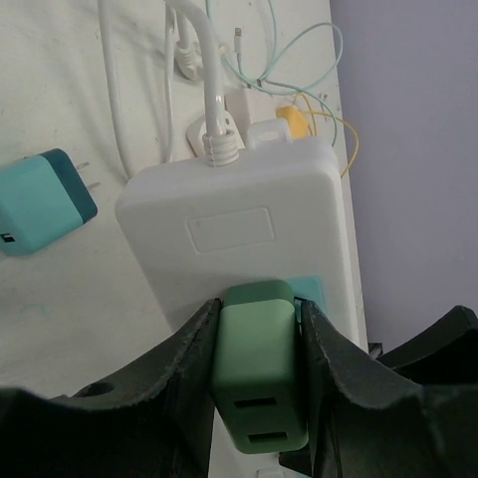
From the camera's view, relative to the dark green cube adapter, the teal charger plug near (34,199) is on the left.
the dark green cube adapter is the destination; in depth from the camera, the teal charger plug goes closer
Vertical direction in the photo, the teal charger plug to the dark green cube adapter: down.
